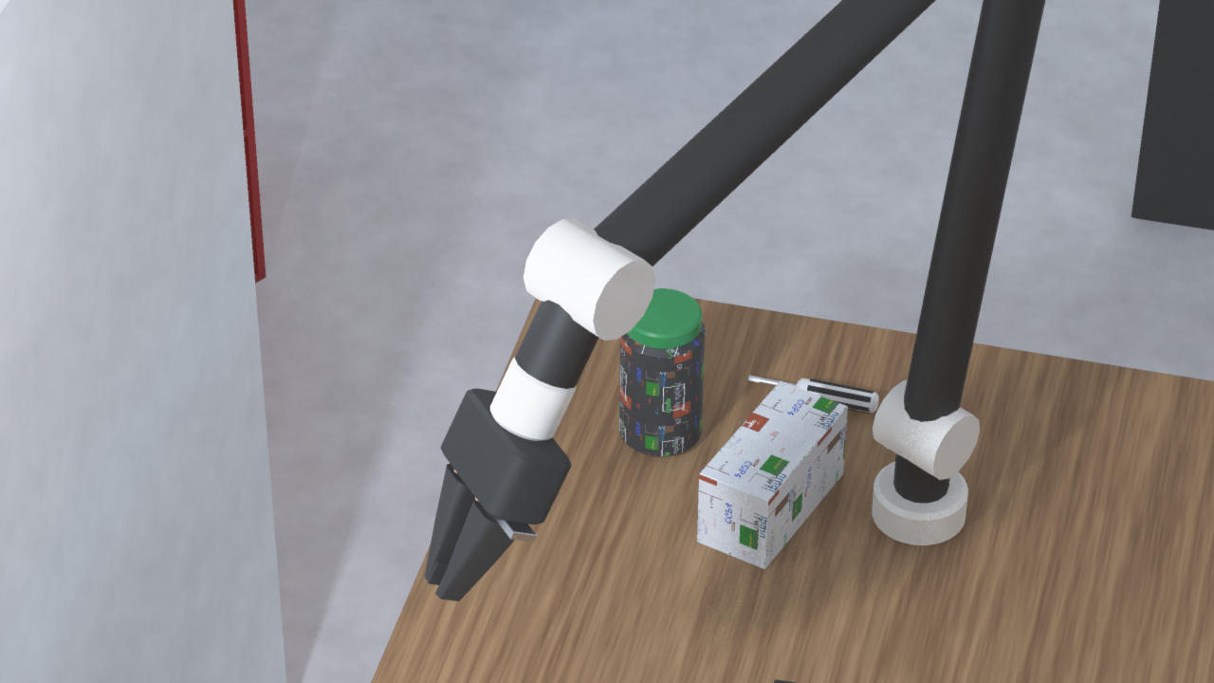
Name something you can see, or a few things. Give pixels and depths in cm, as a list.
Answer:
- box [771, 474]: 261.9 cm
- screwdriver [833, 393]: 278.6 cm

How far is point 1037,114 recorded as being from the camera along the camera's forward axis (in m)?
4.235

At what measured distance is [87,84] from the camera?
2534 millimetres

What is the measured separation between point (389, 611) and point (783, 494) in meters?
0.990

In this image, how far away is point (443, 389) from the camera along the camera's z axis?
380.8cm

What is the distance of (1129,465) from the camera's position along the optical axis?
2.743 metres

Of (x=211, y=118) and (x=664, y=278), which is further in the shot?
(x=664, y=278)

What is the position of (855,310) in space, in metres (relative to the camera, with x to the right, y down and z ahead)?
(0.294, -0.036, 3.924)

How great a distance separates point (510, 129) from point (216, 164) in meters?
1.349

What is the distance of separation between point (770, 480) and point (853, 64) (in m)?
0.478

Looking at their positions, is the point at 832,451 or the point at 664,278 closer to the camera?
the point at 832,451

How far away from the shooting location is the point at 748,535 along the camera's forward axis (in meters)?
2.630

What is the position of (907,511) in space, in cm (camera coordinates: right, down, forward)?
(24.0, 13.6, 264.6)

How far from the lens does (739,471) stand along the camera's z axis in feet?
8.601

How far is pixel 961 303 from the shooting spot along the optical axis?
8.343 feet

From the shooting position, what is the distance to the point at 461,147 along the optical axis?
4173 mm

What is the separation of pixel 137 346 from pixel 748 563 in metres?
0.540

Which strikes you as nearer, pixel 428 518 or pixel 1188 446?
pixel 1188 446
